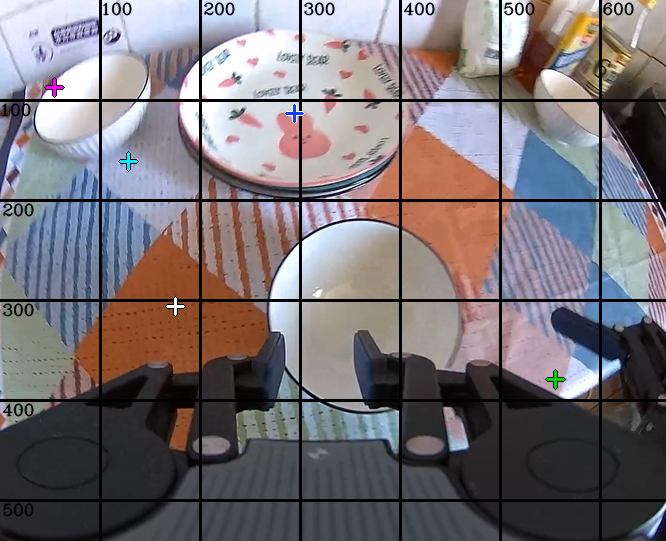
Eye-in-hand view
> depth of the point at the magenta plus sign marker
24.1 cm.
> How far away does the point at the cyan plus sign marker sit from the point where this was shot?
28.6 cm.
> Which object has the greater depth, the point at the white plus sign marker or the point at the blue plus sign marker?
The point at the blue plus sign marker.
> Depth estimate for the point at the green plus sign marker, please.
27.7 cm.
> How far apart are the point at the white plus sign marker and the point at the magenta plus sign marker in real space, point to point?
25.3 cm.
